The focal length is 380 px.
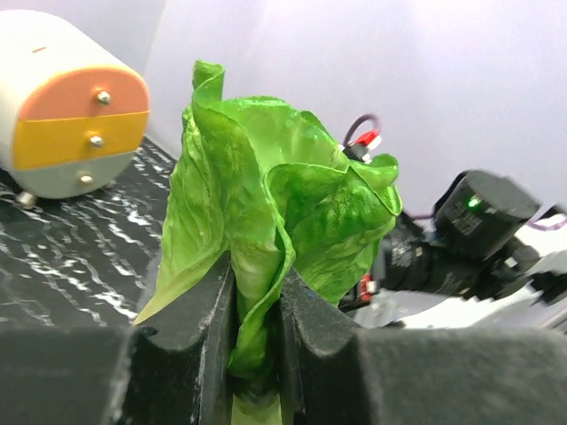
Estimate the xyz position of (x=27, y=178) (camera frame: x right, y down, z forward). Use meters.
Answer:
(-0.371, -0.050, 0.531)

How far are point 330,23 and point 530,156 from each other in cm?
41.9

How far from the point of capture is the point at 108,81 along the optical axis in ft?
1.763

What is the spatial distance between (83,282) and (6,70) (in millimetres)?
304

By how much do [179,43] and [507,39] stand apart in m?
0.645

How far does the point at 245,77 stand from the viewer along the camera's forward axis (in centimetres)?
82.0

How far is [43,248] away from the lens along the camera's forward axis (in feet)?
1.789

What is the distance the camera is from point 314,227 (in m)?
0.134

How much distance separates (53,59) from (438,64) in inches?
23.49

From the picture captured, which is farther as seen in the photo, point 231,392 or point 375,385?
point 231,392

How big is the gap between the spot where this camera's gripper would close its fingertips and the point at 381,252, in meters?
0.192

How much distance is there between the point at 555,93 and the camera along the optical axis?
2.015 ft

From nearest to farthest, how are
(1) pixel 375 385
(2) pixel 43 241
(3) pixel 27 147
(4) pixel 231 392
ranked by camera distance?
1. (1) pixel 375 385
2. (4) pixel 231 392
3. (3) pixel 27 147
4. (2) pixel 43 241

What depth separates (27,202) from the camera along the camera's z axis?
0.573 m

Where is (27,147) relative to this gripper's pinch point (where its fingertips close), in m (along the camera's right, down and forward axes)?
(-0.337, -0.109, 0.350)

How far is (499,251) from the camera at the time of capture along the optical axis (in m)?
0.361

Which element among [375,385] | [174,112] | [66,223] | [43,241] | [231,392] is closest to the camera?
[375,385]

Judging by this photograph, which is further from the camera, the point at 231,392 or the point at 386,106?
the point at 386,106

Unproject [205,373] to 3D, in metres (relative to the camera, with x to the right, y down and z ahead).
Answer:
(-0.012, 0.026, 0.060)

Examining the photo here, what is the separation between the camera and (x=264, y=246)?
0.102m

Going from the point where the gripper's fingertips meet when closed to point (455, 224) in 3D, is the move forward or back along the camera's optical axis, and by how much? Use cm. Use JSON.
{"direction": "forward", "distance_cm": 17.1}

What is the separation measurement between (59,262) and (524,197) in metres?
0.576

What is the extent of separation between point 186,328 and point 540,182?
2.428ft

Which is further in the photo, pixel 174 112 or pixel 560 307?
pixel 174 112

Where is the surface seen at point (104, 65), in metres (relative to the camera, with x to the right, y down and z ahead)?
(-0.250, -0.206, 0.522)

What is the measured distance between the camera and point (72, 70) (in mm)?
486

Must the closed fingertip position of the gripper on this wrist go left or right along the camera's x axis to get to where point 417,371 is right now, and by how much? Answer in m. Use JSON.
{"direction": "right", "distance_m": 0.022}
